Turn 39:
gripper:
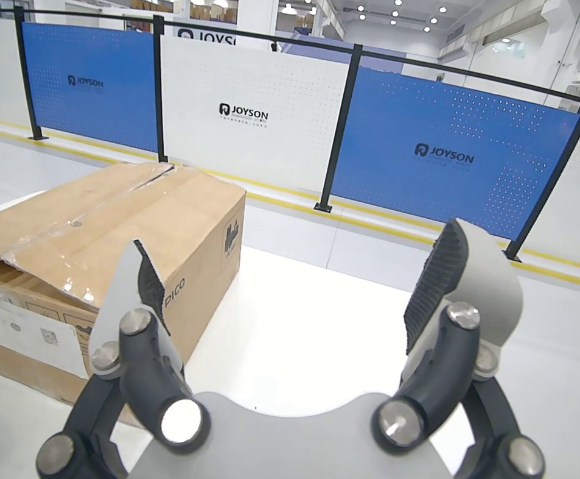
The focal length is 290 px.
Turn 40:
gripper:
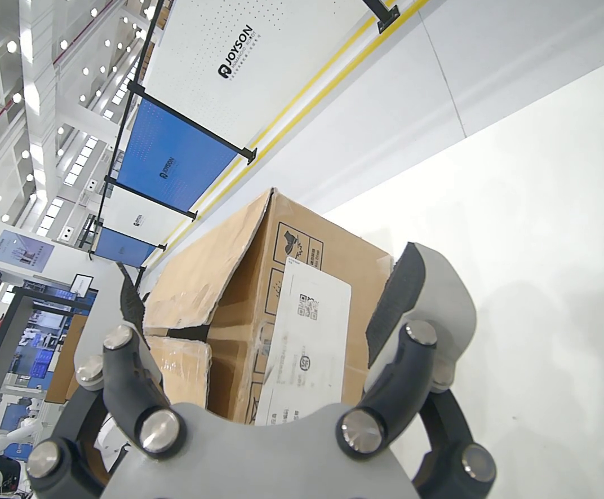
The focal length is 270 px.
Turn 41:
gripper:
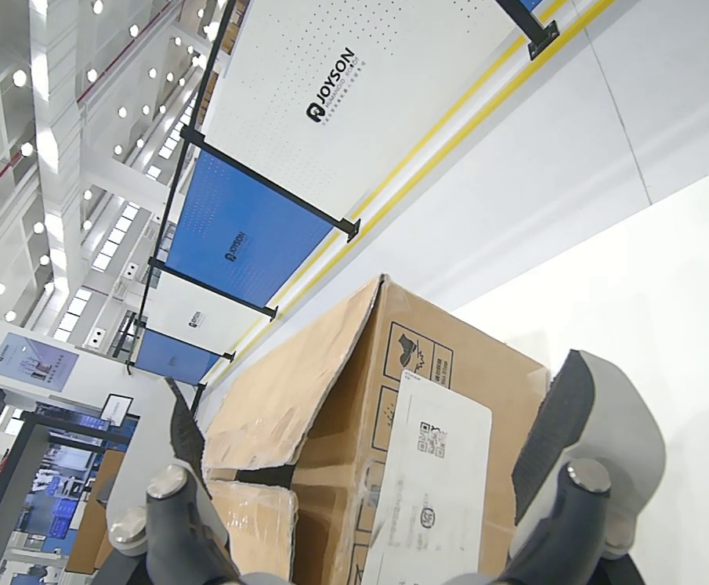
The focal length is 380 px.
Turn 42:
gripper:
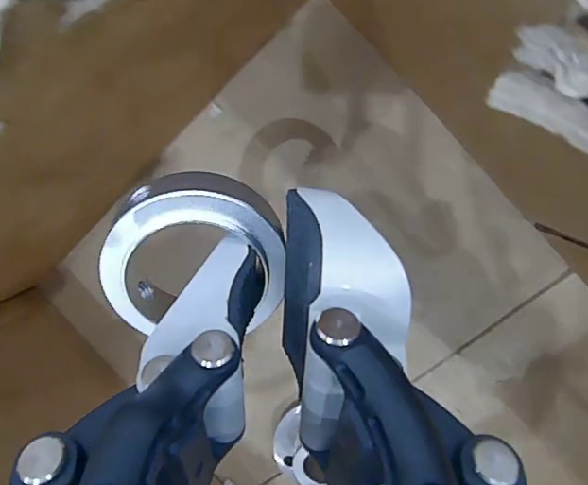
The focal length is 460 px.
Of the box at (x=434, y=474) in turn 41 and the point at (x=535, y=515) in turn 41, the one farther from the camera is the box at (x=434, y=474) in turn 41.
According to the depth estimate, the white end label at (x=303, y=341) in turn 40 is 0.2 m from the camera.
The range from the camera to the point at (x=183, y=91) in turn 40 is 1.9 m.
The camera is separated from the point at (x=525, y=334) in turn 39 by 1.4 m.
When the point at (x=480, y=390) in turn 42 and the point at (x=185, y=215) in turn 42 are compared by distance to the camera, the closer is the point at (x=185, y=215) in turn 42.
